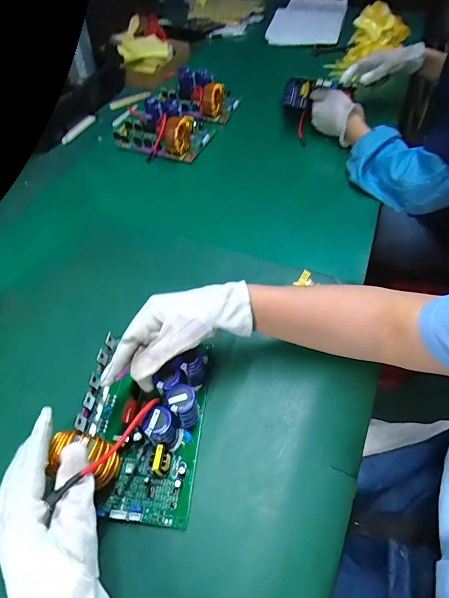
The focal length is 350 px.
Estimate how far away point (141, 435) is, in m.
0.34
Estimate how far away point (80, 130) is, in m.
0.79
